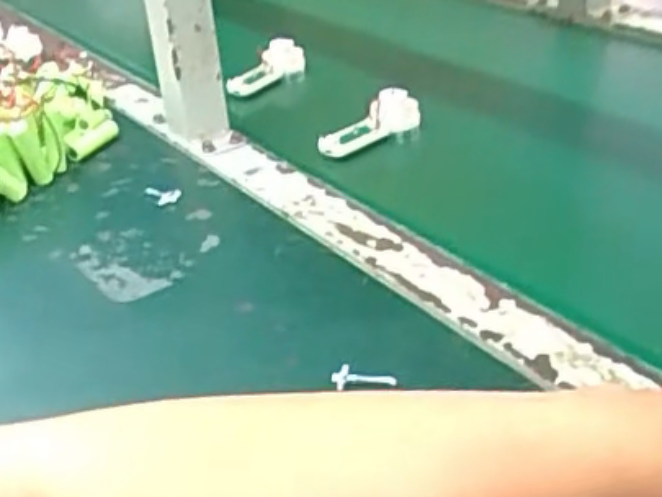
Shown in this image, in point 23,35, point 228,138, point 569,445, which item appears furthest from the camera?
point 23,35

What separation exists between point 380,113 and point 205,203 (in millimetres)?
179

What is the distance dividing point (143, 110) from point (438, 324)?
1.441ft

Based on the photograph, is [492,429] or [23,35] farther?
[23,35]

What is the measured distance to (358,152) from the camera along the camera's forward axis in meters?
0.709

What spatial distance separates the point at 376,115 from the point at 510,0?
0.427 metres

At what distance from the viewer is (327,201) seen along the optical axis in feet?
2.018

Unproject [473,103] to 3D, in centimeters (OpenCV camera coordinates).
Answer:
(12.1, -12.3, 78.3)

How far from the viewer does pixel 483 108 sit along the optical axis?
767 mm

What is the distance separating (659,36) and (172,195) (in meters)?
0.536

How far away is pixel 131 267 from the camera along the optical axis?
0.557 m

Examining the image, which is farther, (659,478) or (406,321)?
(406,321)

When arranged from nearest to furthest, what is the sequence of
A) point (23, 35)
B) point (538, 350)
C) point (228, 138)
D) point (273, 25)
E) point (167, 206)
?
point (538, 350), point (167, 206), point (228, 138), point (23, 35), point (273, 25)

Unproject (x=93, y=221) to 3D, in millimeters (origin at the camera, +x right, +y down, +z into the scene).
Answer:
(-157, -18, 607)

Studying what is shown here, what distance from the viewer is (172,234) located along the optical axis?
1.960ft

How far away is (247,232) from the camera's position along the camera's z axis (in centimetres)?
58.5

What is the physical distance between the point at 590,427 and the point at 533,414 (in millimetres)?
21

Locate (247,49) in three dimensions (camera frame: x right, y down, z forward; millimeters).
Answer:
(-99, -236, 1089)

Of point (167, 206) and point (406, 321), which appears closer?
point (406, 321)

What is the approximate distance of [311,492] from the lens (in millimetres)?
317

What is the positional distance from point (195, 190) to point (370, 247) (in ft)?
0.515

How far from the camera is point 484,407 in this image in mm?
344

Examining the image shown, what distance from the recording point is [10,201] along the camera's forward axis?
2.120 feet
